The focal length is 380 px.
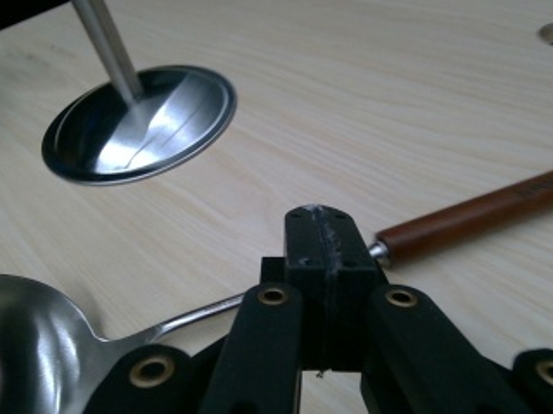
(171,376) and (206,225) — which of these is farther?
(206,225)

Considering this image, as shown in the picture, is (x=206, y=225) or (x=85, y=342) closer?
(x=85, y=342)

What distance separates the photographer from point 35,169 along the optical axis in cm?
26.3

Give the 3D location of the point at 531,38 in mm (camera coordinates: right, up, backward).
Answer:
(200, 132, -291)

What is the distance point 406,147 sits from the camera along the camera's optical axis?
228mm

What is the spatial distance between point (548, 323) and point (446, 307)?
0.038 metres

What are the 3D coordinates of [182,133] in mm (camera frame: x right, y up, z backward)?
(-65, 51, -259)

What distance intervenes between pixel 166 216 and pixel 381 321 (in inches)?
6.86

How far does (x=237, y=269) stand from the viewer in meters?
0.185

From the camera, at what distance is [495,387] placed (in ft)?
0.154

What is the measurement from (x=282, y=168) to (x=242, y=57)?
15.1cm

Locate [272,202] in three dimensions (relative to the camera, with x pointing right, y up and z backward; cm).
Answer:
(-0.2, 0.2, -21.2)

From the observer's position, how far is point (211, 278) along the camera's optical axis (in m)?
0.184

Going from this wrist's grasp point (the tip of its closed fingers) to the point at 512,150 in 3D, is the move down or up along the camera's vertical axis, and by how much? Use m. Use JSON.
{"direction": "up", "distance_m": 0.039}

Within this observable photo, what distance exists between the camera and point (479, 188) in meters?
0.199

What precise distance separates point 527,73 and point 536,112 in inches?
1.90

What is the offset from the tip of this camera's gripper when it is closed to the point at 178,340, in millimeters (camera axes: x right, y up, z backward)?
(-52, -53, -53)

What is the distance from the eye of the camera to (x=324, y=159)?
23.0cm

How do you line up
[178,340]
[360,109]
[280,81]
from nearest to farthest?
1. [178,340]
2. [360,109]
3. [280,81]

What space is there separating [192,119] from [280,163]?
0.079 metres

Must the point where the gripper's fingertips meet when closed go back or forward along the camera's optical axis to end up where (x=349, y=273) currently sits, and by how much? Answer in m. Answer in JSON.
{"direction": "back", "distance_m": 0.044}

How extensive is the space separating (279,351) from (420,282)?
13.1cm

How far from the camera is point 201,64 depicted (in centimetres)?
33.2

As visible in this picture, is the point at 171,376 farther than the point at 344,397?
No

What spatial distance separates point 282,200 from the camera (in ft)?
0.696

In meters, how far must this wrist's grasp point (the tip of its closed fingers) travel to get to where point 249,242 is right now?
0.087

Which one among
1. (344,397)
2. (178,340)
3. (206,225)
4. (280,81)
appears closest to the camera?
(344,397)
